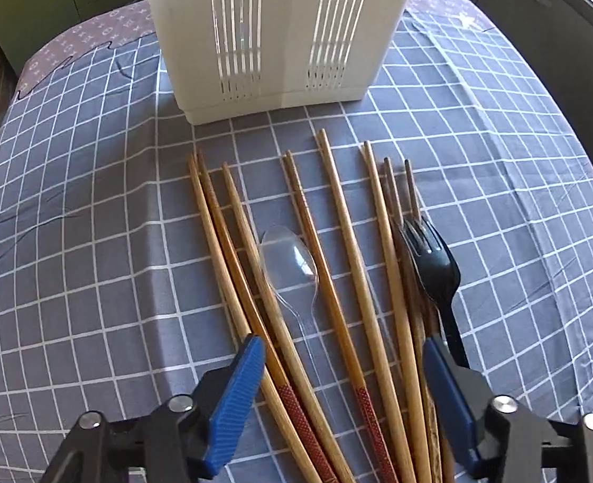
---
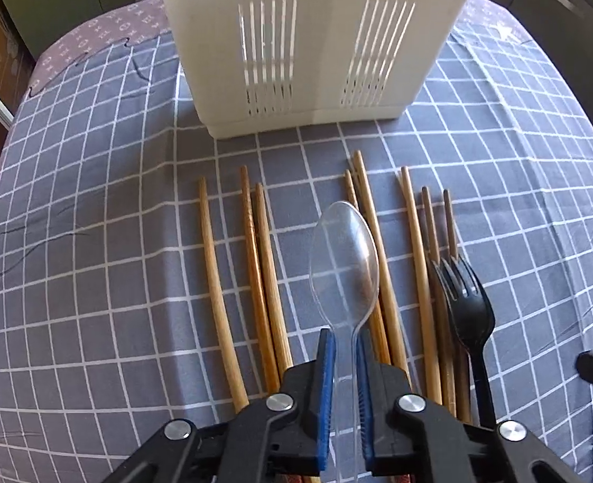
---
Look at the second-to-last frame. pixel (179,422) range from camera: 7.1 centimeters
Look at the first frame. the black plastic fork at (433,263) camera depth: 16.7 centimeters
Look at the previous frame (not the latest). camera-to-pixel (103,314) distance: 16.3 centimeters
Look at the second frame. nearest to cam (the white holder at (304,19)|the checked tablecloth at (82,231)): The white holder
